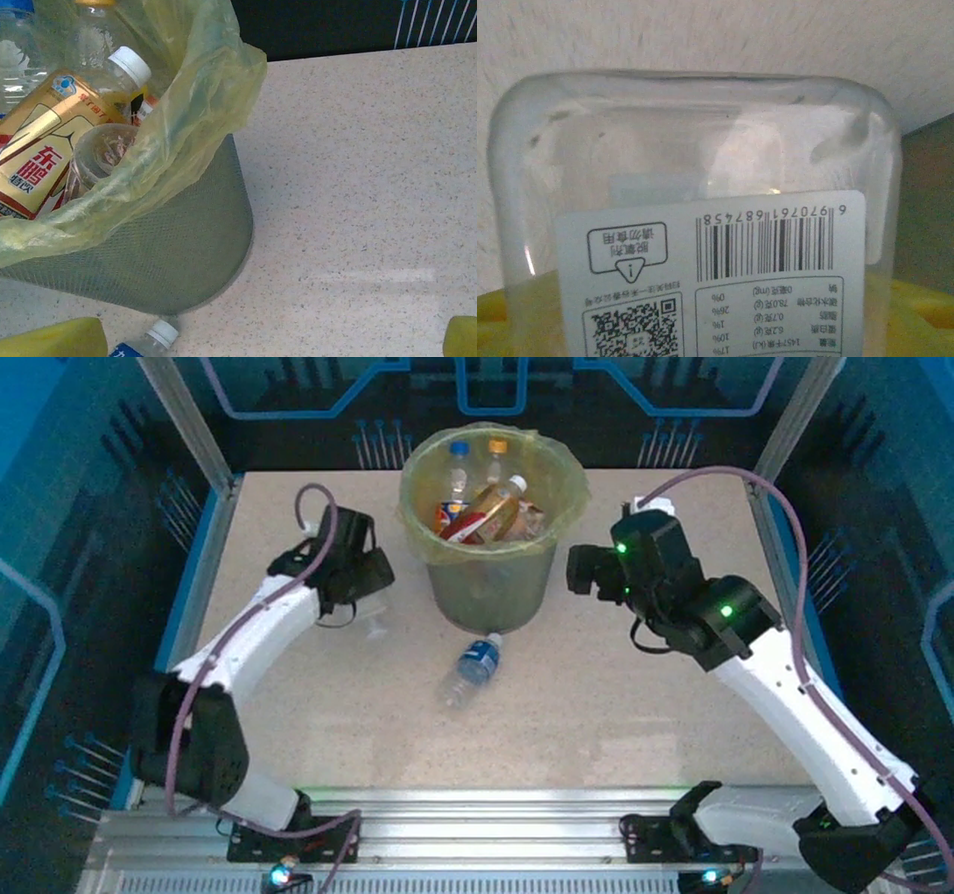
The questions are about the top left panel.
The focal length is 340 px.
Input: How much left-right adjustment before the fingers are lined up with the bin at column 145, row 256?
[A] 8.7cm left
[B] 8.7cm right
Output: [A]
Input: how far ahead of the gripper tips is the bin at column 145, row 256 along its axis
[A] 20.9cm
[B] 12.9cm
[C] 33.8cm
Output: [B]
